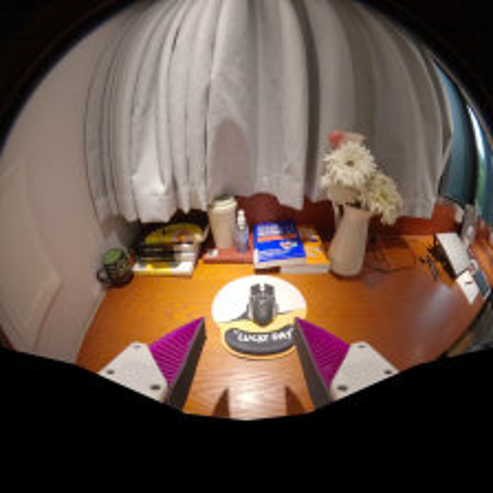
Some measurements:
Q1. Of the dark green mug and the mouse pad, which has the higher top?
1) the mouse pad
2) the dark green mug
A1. 2

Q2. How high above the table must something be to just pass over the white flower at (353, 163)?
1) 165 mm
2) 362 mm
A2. 2

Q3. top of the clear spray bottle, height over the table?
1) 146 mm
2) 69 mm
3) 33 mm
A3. 1

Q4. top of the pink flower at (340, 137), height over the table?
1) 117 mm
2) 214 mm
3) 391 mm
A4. 3

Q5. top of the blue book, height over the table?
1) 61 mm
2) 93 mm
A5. 1

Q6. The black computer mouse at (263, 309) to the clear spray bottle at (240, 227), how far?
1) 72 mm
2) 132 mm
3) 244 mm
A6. 3

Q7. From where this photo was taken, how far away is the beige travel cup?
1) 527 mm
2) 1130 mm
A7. 1

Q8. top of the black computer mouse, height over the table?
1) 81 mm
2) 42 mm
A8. 2

